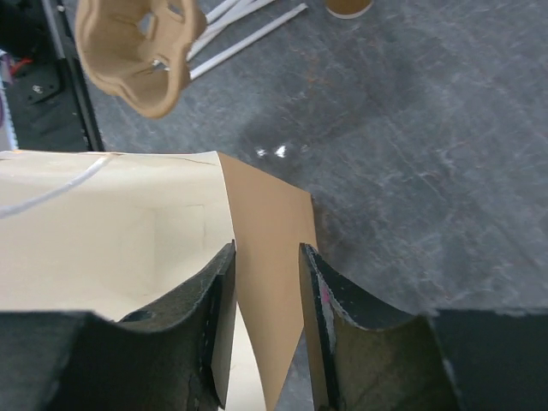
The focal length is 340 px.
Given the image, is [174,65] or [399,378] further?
[174,65]

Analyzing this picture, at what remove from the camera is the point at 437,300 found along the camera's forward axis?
1.182 ft

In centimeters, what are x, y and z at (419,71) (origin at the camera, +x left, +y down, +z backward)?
(-16.8, -15.4, -38.0)

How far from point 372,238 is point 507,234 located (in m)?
0.137

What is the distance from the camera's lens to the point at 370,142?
0.388 metres

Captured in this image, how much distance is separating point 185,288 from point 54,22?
23.16 inches

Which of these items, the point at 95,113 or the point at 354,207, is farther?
the point at 95,113

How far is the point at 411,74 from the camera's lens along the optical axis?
0.382 m

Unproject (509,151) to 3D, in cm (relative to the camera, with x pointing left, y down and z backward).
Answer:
(-25.2, -5.9, -35.3)

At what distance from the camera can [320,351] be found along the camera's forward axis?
0.290 ft

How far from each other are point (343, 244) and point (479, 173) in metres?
0.165

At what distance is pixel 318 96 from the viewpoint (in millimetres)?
406

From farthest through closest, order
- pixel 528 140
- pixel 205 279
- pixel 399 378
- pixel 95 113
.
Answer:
pixel 95 113 → pixel 528 140 → pixel 205 279 → pixel 399 378

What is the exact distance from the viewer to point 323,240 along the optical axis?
0.393 meters

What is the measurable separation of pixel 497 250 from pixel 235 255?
328mm

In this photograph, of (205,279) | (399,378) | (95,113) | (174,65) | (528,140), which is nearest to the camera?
(399,378)

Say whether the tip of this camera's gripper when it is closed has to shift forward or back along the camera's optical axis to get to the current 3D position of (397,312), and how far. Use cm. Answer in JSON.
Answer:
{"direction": "back", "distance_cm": 7.2}

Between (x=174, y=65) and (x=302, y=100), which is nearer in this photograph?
(x=174, y=65)

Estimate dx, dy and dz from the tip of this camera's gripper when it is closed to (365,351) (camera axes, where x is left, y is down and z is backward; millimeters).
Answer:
(-15, 0, 102)

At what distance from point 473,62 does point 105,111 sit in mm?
475

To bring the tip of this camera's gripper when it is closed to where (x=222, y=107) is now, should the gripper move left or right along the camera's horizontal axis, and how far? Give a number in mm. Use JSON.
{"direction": "left", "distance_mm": 63}

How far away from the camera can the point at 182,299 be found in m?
0.087

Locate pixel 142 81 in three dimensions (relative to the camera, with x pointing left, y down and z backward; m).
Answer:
(0.102, -0.097, -0.261)

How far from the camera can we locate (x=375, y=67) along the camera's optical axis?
0.392m

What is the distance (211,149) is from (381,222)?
229 mm

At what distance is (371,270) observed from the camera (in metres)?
0.378

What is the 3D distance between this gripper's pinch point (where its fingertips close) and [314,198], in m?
0.257
